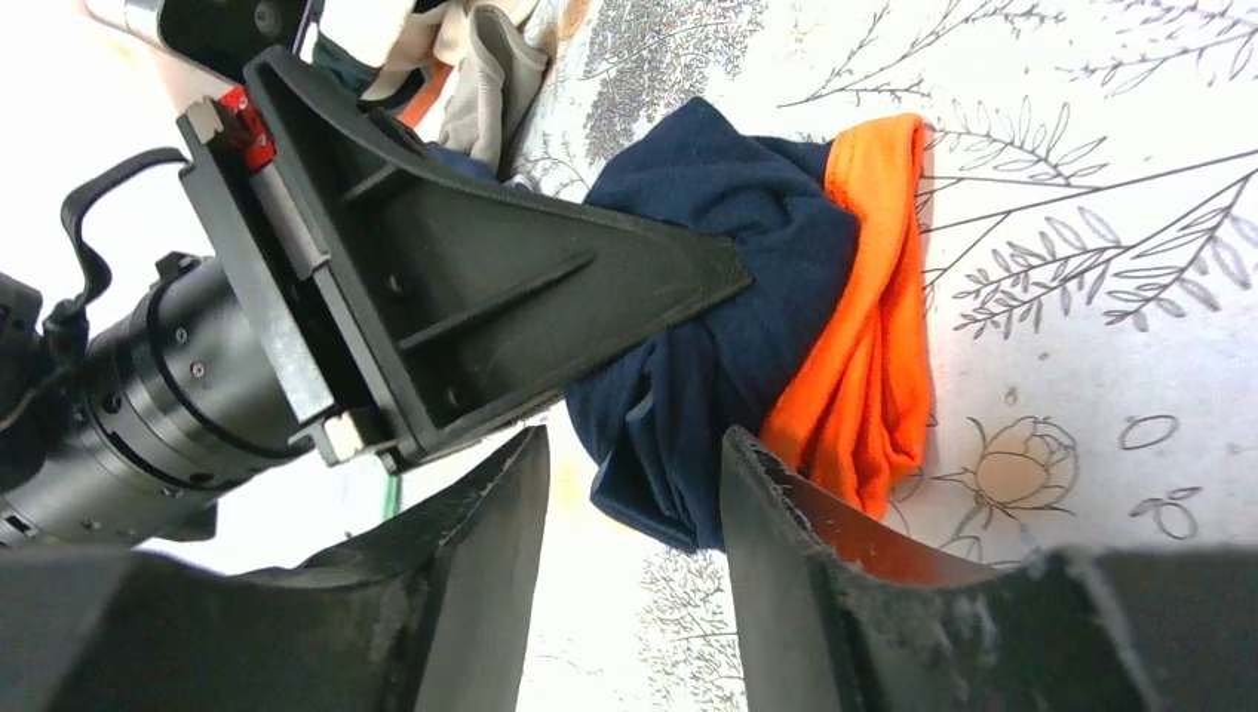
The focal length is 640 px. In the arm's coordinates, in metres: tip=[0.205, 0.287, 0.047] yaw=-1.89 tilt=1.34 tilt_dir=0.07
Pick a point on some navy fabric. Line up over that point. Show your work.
Navy fabric: at (705, 178)
Spot straight below the gripper: (631, 442)
Error right in the picture ≈ 0.030 m
Error up in the picture ≈ 0.053 m
Picture right, in the arm's axes = (cos(yaw), sin(yaw)) = (cos(-1.89), sin(-1.89)) = (-0.314, -0.949)
Picture up, in the arm's axes = (-sin(yaw), cos(yaw)) = (0.949, -0.314)
Move = error right × picture right + error up × picture up = 0.030 × (-0.314, -0.949) + 0.053 × (0.949, -0.314) = (0.041, -0.045) m
New position = tip + move = (0.205, 0.287) + (0.041, -0.045) = (0.246, 0.242) m
Distance to move = √(0.041² + (-0.045)²) = 0.061 m
Already lined up (within 0.02 m)? 0.061 ≥ 0.02, so no
